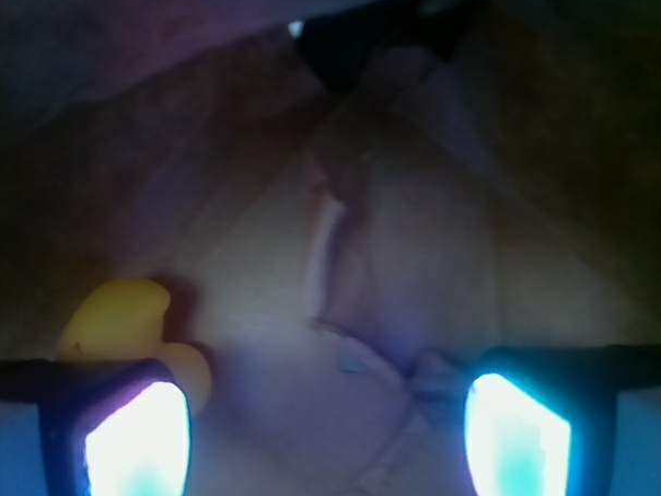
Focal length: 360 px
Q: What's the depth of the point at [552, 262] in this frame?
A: 8.4 cm
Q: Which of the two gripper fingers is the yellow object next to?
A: The left one
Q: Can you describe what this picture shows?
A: A dim view past two brightly glowing gripper fingers shows a yellow rubber duck lying on a pale, creased surface, with a dark object near the top.
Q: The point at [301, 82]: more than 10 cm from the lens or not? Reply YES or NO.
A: NO
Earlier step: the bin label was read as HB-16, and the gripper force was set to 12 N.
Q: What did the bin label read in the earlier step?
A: The bin label read HB-16.
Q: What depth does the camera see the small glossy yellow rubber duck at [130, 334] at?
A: 7.4 cm
